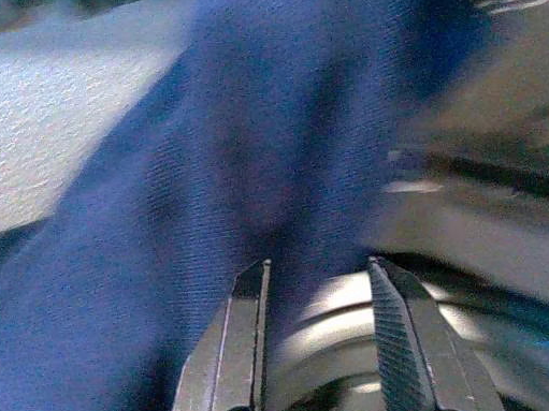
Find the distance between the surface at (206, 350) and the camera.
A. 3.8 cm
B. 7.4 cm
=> B.
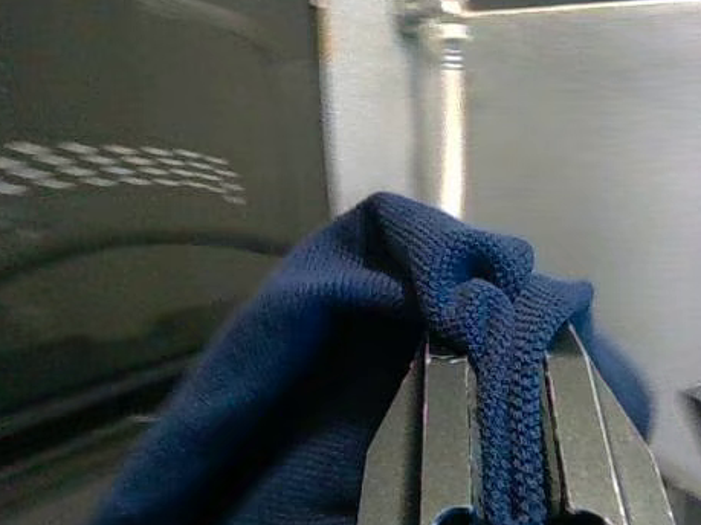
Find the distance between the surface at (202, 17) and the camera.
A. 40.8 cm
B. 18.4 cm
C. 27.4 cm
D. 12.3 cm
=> A.
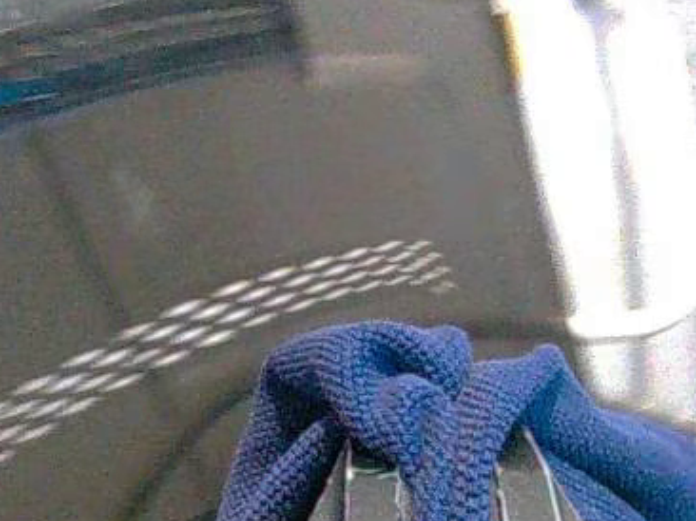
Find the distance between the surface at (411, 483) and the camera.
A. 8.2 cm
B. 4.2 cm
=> A.
